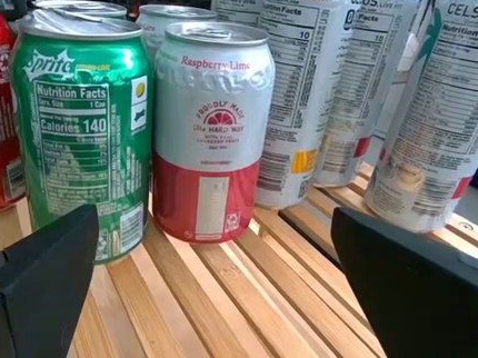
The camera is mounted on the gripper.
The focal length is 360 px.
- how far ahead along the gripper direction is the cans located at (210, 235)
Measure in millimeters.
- 88 millimeters
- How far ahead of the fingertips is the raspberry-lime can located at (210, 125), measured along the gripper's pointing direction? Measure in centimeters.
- 7.7 centimeters
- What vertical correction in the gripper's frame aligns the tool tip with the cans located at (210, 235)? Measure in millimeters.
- 62 millimeters down
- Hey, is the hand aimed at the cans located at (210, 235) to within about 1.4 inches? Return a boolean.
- false
